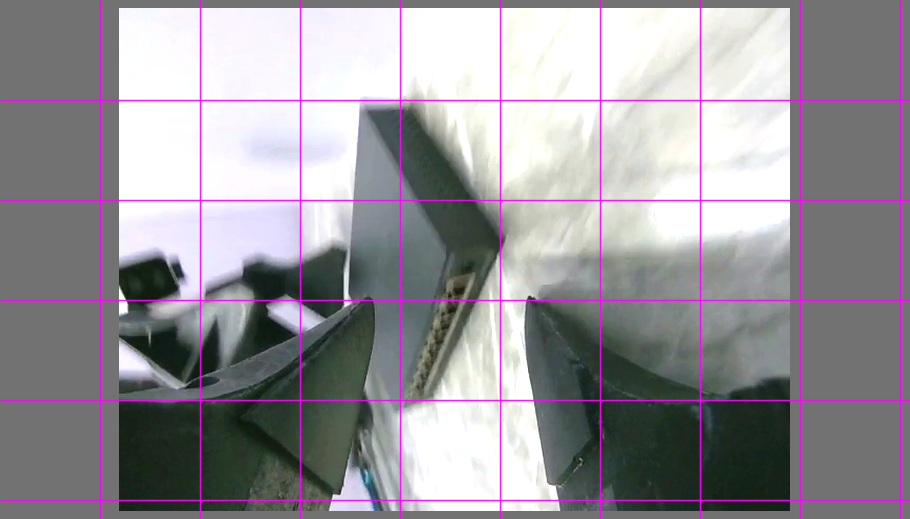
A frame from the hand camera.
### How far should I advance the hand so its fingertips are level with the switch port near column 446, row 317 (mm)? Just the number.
16

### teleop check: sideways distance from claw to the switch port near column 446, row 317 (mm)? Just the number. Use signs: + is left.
+2

